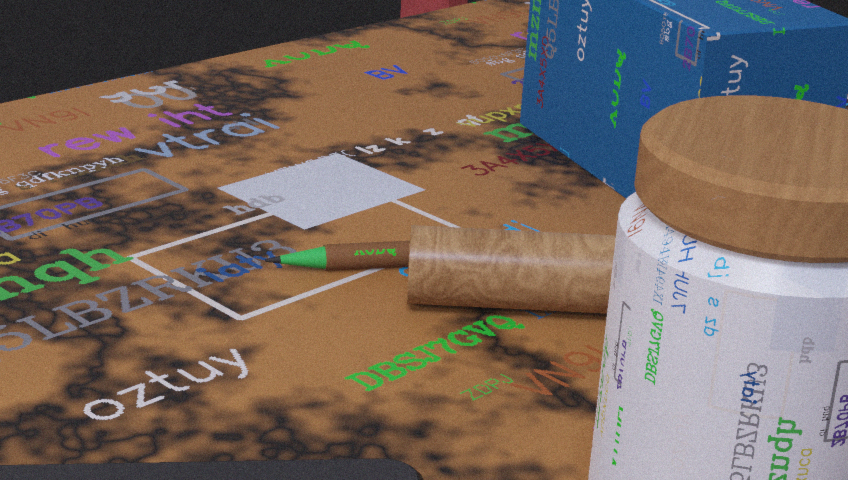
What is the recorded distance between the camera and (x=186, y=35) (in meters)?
3.316

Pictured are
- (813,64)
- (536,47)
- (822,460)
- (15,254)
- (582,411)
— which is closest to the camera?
(822,460)

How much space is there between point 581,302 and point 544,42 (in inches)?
6.98

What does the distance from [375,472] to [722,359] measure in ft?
0.368

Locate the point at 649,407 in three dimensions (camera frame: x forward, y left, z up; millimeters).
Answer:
(301, -45, -34)

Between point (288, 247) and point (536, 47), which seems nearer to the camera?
point (288, 247)

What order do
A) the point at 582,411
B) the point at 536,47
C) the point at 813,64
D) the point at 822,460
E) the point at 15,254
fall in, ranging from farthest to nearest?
the point at 536,47 → the point at 813,64 → the point at 15,254 → the point at 582,411 → the point at 822,460

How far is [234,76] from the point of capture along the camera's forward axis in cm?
67.8

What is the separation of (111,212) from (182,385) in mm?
127

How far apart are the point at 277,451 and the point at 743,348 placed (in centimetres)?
14.9

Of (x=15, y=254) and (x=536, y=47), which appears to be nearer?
(x=15, y=254)

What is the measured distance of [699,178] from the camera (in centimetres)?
28.1

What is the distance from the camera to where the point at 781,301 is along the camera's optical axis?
279 millimetres

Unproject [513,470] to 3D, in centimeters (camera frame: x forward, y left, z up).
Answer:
(38.9, -2.3, -5.9)

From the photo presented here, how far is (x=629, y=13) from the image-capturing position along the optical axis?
548mm

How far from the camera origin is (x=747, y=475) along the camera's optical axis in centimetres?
29.5

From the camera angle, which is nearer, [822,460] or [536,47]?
[822,460]

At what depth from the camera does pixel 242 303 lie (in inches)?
18.45

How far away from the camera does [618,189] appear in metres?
0.570

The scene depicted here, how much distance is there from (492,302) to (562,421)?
62 millimetres

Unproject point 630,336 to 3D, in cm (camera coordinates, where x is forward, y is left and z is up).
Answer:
(30.3, -4.1, -1.9)

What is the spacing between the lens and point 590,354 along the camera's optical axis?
1.476 feet

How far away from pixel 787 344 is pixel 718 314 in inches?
0.55
